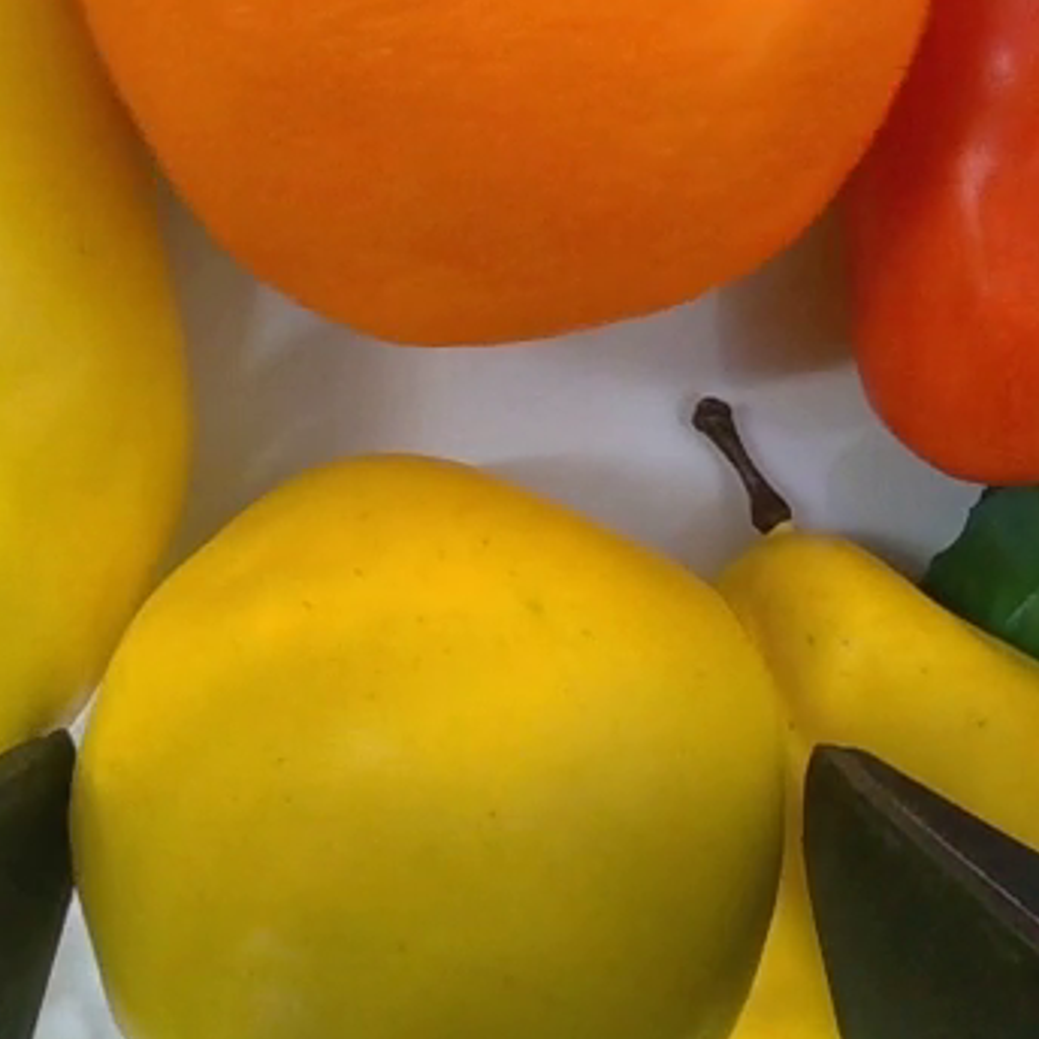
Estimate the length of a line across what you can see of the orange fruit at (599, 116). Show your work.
Actual size ≈ 6.4 cm
Edge pixels: (134, 116), (880, 116)
Size in the image = 880 − 134 = 746 px
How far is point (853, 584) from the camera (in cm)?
15.9
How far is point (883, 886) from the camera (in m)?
0.12
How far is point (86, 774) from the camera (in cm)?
12.9
